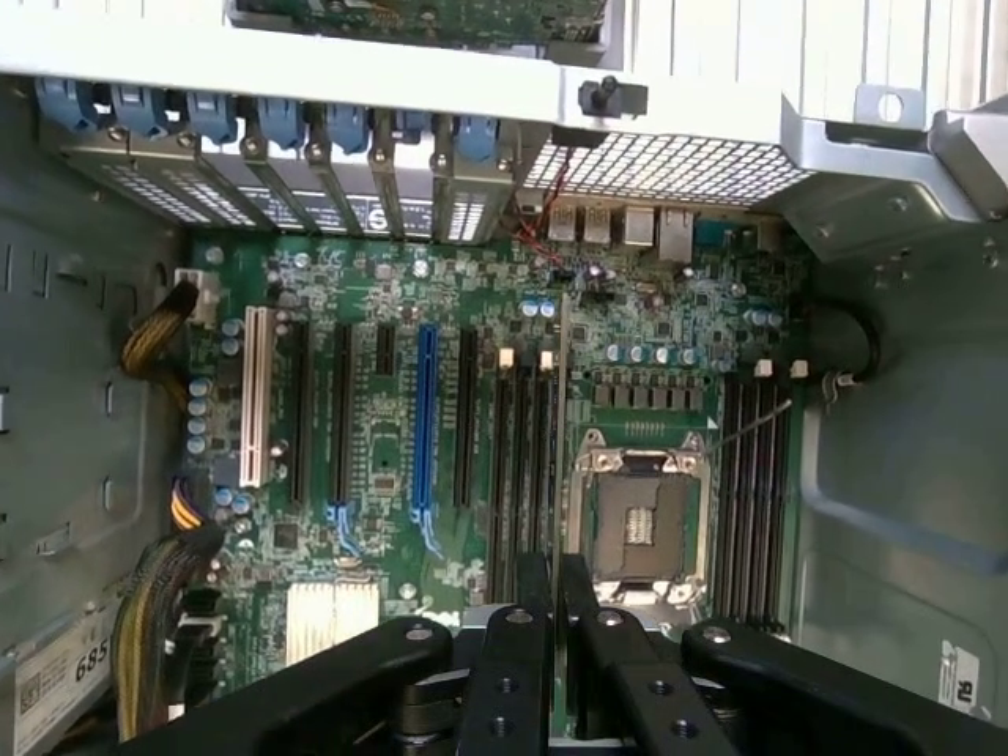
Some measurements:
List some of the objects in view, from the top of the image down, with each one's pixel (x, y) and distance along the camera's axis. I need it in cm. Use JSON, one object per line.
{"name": "blue plastic clip", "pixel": [68, 103], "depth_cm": 17.8}
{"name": "blue plastic clip", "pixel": [140, 111], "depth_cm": 18.1}
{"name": "blue plastic clip", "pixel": [213, 117], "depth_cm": 18.4}
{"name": "blue plastic clip", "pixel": [282, 122], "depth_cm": 18.6}
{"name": "blue plastic clip", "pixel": [347, 126], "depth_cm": 18.8}
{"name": "blue plastic clip", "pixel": [410, 126], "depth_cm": 19.4}
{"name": "blue plastic clip", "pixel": [476, 136], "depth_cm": 19.1}
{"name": "white expansion slot", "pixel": [260, 322], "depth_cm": 29.1}
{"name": "black RAM slot", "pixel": [468, 355], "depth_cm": 31.1}
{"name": "black RAM slot", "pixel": [303, 363], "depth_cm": 30.0}
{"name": "black RAM slot", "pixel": [385, 364], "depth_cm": 30.4}
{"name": "black RAM slot", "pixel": [342, 383], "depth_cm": 30.4}
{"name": "green motherboard", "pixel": [433, 410], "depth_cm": 31.3}
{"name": "black RAM slot", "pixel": [542, 410], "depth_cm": 32.1}
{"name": "blue expansion slot", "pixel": [422, 501], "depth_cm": 30.9}
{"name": "black RAM slot", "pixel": [728, 514], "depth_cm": 33.8}
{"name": "black RAM slot", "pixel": [517, 529], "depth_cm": 32.1}
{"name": "black RAM slot", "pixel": [496, 575], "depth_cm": 32.0}
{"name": "black cable bundle", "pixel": [148, 610], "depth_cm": 22.4}

